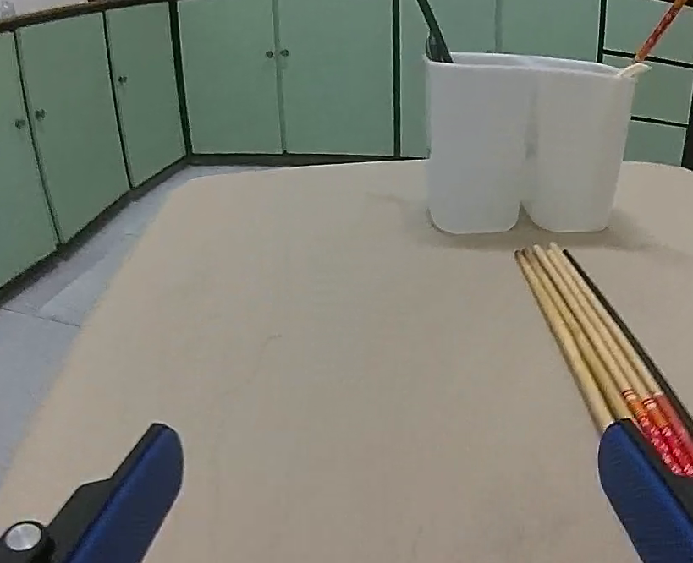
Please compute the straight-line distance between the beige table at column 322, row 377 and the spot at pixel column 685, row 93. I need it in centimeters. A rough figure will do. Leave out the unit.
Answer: 186
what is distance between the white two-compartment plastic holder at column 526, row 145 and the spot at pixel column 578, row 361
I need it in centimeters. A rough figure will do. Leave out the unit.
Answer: 16
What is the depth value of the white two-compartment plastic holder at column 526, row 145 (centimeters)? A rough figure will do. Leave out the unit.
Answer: 33
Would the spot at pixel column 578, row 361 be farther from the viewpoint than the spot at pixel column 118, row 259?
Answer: no
